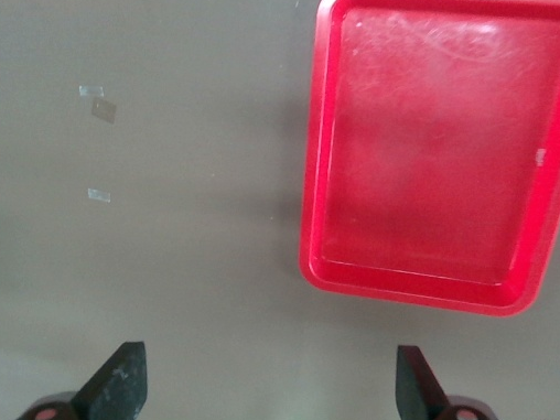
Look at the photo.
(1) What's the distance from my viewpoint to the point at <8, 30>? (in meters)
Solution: That's 0.504 m.
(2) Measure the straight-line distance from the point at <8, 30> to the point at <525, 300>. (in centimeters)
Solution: My estimate is 66.1 cm.
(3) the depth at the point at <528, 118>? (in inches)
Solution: Roughly 16.2 in from the viewpoint.
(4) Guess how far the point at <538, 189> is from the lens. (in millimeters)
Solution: Approximately 426 mm.
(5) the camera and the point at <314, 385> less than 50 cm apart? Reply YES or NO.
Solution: NO
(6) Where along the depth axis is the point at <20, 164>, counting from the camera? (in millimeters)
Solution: I'd say 569 mm.
